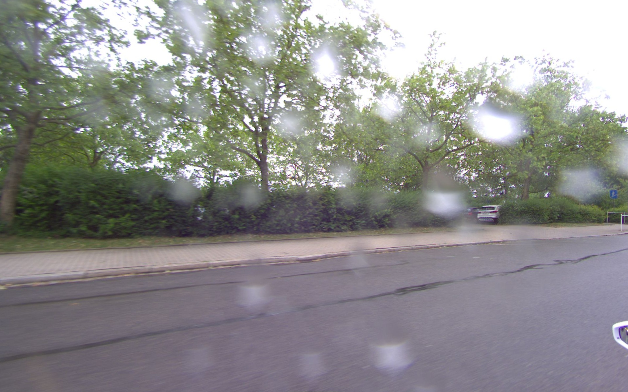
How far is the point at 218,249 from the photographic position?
994 centimetres

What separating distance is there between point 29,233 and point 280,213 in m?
8.78

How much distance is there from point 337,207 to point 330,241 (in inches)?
144

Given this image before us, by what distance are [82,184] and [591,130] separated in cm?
2797

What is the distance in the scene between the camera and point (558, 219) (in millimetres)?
25234

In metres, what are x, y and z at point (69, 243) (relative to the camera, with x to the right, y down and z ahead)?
(-7.61, 1.33, 9.94)

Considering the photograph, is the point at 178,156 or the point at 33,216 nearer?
the point at 33,216

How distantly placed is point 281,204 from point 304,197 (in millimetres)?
1059

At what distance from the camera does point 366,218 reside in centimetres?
1645

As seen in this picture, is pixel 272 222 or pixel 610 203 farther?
pixel 610 203

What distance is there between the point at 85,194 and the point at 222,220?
4688 millimetres

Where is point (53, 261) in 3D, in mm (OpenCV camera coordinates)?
(-6333, 1460, 7744)

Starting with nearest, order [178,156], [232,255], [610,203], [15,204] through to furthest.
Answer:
1. [232,255]
2. [15,204]
3. [178,156]
4. [610,203]

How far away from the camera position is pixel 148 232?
1207 centimetres

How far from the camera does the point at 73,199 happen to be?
433 inches

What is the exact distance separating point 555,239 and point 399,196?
719cm

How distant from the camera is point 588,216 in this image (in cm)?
2605

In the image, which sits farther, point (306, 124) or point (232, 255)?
point (306, 124)

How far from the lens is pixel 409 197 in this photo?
58.3 ft

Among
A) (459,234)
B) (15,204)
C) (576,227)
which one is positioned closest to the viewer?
(15,204)

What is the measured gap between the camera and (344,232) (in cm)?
1475

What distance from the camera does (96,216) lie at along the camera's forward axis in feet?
36.7

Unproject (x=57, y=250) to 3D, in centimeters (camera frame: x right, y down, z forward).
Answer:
(-728, 142, 906)
